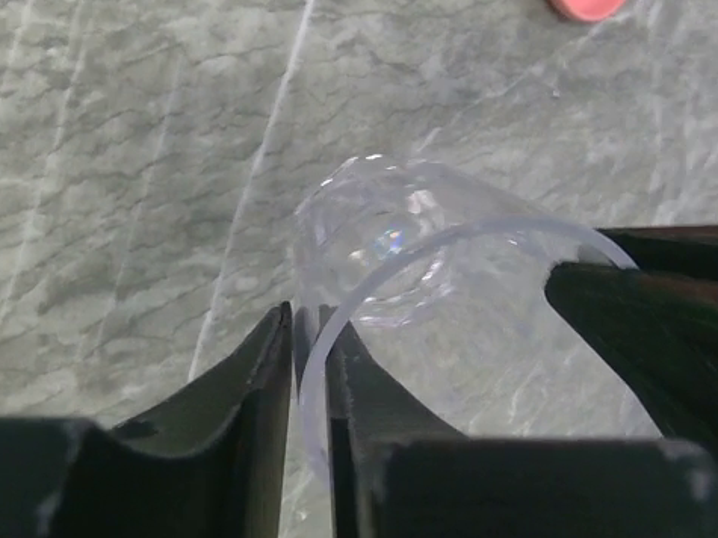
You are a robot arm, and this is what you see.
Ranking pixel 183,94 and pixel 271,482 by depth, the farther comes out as pixel 183,94.
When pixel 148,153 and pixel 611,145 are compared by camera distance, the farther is pixel 611,145.
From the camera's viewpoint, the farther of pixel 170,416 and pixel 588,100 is pixel 588,100.
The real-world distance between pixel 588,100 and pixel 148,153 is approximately 9.8 inches.
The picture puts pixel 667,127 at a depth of 15.3 inches.
